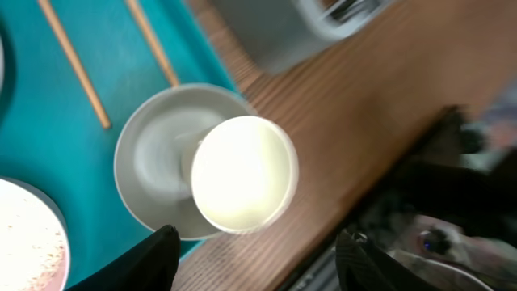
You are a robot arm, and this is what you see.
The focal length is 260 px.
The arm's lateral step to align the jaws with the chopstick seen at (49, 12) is 0.154 metres to the left.
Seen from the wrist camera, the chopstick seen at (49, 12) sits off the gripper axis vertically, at 0.077 metres up.
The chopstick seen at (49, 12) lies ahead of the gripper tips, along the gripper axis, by 0.144 metres.
